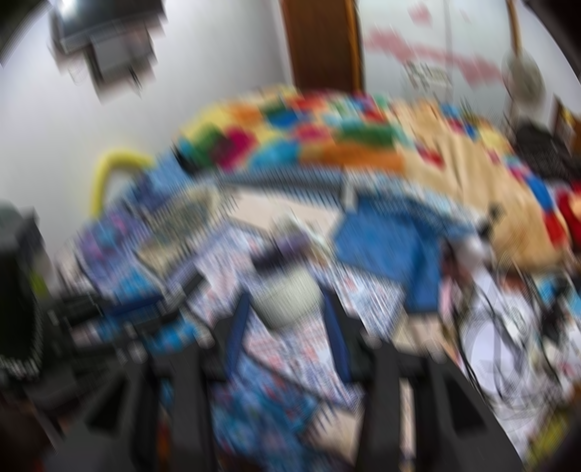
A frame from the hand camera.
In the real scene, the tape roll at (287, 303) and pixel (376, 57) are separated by 2071 mm, point to point.
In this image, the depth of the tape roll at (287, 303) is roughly 107 mm.
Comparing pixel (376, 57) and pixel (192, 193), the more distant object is pixel (376, 57).
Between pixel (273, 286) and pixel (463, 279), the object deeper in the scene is pixel (463, 279).
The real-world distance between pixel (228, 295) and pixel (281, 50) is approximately 2923 mm.
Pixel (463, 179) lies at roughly 360 mm from the camera.
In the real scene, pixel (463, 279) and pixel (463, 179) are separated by 223 mm, point to point.
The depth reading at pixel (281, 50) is 1993 mm.
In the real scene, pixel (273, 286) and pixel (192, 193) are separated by 477 mm, point to point.
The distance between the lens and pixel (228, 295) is 300 mm.
